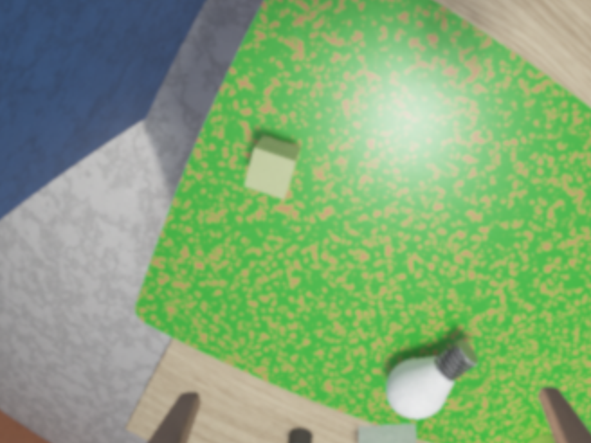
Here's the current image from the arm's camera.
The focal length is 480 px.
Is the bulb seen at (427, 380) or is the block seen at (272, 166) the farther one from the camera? bulb
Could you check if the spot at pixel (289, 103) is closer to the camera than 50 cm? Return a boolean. True
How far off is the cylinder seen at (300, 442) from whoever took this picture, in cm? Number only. 44.0
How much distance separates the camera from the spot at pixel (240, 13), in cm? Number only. 98.4
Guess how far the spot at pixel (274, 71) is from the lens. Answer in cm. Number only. 30.3
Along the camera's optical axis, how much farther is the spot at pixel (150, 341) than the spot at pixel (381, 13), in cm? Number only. 119.2
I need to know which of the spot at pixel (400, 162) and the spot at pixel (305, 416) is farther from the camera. spot at pixel (305, 416)
